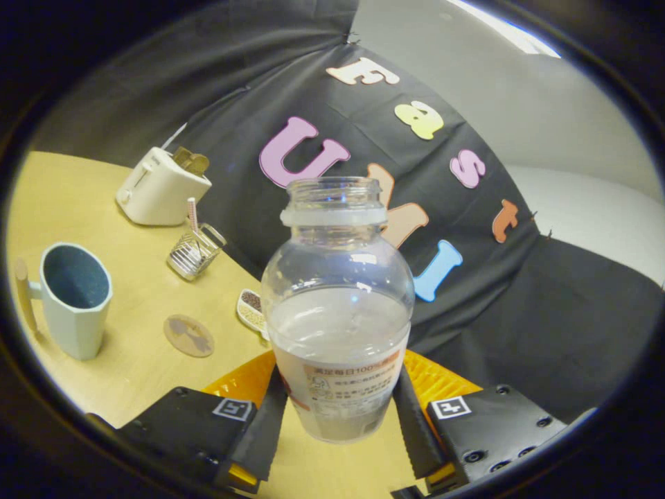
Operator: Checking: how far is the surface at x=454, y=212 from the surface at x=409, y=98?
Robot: 71.6 centimeters
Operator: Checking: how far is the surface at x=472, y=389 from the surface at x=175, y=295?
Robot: 40.3 centimeters
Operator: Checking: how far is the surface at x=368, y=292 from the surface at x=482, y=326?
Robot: 109.8 centimeters
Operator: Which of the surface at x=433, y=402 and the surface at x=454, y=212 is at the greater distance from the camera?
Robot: the surface at x=454, y=212
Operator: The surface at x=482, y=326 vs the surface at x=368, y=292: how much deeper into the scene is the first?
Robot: 76.0 centimeters
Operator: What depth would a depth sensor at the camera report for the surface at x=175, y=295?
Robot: 30.5 centimeters
